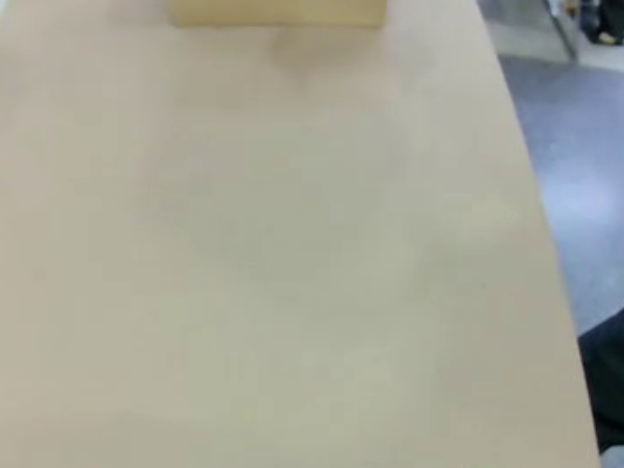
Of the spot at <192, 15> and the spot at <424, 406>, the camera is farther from the spot at <192, 15>.
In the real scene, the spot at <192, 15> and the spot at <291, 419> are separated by 47 centimeters, point to point.
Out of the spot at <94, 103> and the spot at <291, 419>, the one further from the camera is the spot at <94, 103>.
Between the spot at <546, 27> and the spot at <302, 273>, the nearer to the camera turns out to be the spot at <302, 273>.
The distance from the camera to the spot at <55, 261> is 52 centimeters.
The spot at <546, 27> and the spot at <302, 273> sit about 218 centimeters from each other.
